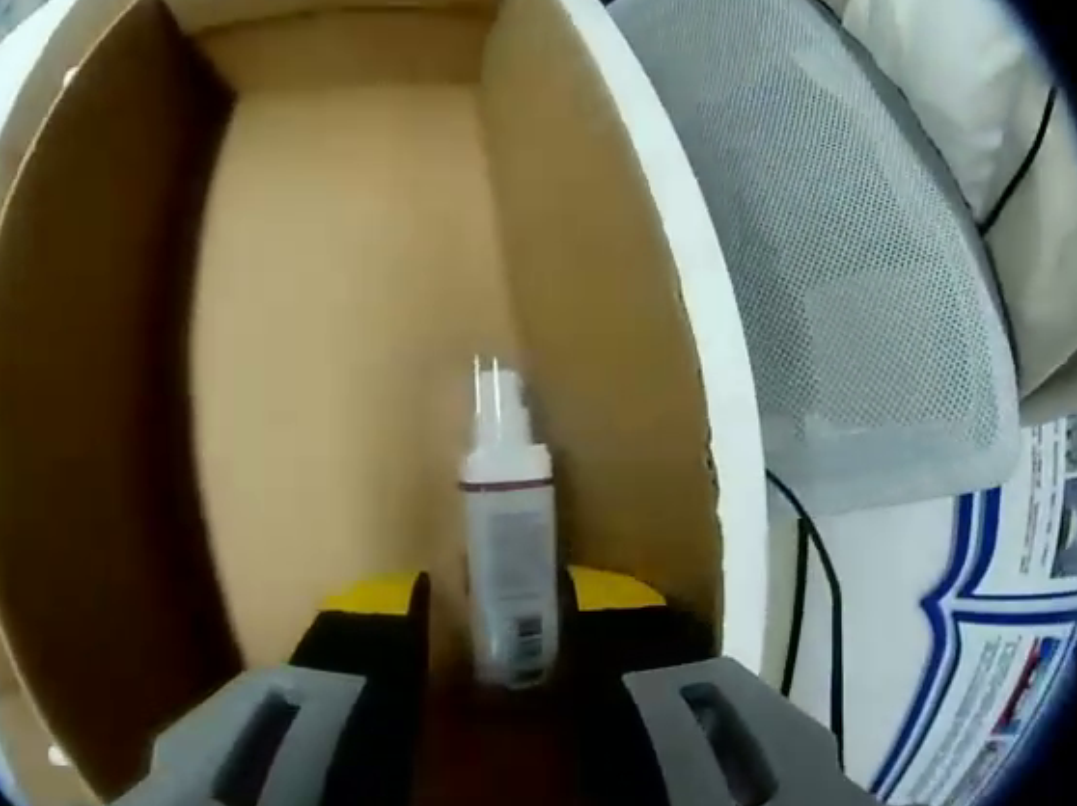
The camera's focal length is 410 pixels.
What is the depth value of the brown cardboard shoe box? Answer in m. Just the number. 0.141
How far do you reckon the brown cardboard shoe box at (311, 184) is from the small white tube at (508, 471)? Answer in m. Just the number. 0.137
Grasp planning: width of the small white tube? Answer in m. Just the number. 0.026
